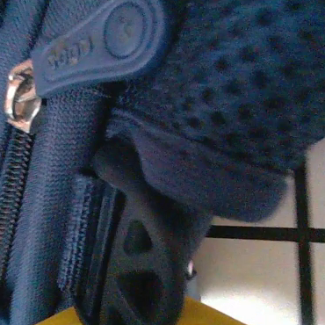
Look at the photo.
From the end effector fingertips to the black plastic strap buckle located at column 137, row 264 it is 0.040 m.
